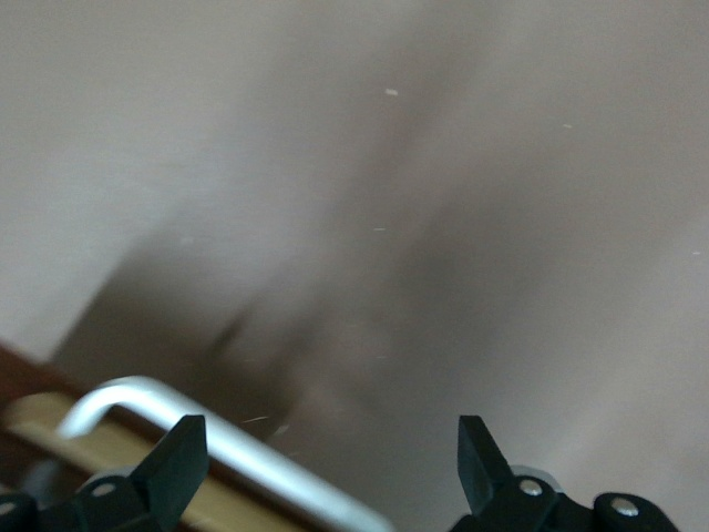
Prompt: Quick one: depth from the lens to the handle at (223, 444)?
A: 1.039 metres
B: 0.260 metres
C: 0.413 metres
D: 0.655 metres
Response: B

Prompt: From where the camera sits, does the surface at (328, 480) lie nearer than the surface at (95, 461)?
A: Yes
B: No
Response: B

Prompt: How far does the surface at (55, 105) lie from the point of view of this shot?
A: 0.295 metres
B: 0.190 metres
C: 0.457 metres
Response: A

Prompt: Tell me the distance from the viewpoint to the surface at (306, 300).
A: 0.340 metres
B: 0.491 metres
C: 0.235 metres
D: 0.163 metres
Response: A

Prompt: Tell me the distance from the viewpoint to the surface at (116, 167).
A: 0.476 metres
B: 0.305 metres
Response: B

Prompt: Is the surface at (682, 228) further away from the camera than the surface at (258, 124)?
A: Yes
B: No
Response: A

